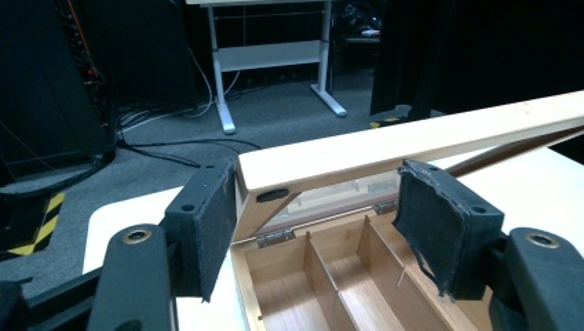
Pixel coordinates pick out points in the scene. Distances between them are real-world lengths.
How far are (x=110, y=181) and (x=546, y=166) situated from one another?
1619mm

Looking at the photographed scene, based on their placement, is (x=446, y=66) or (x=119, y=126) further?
(x=119, y=126)

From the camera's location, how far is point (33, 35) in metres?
1.191

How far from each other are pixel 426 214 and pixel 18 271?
1426 mm

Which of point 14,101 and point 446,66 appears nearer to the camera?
point 14,101

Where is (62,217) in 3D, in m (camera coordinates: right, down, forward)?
(-0.963, 0.216, 1.244)

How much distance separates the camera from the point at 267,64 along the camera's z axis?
215.4cm

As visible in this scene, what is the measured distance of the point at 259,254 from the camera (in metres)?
0.304

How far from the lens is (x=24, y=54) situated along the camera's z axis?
1211mm

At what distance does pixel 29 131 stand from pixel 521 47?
215.7 centimetres

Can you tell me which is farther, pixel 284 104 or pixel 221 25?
pixel 284 104

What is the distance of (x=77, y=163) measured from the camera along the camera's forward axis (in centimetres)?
151.9

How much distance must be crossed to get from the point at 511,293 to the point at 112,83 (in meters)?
2.243

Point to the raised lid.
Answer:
(413,141)

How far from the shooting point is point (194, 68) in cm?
206.4

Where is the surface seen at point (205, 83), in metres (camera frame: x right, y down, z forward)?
(-0.622, -0.593, 2.151)

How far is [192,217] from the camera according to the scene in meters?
0.069

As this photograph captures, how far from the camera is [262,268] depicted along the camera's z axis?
12.66 inches
